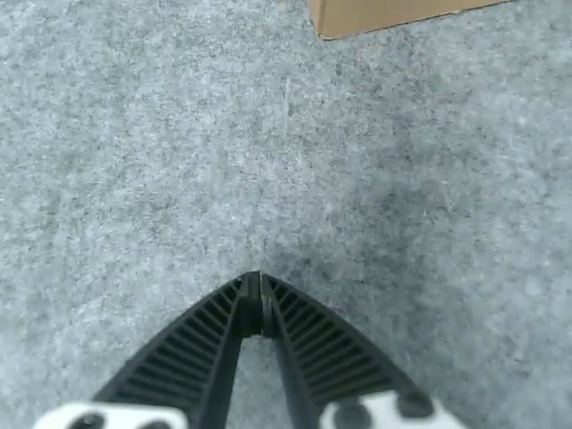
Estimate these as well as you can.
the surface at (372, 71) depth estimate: 0.18 m
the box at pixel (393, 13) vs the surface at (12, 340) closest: the surface at (12, 340)
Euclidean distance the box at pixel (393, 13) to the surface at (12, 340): 0.21 m
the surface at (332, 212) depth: 0.16 m
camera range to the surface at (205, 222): 0.16 m
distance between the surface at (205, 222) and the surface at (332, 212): 0.05 m
